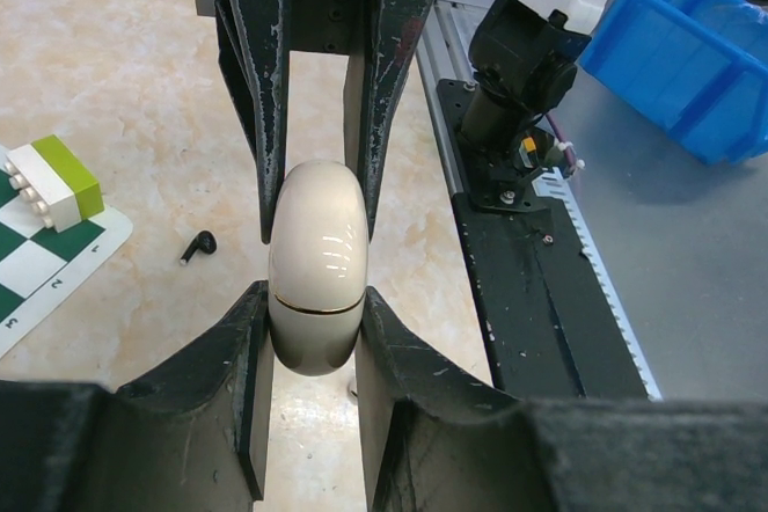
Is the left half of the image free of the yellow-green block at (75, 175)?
no
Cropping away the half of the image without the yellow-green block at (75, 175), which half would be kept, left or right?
left
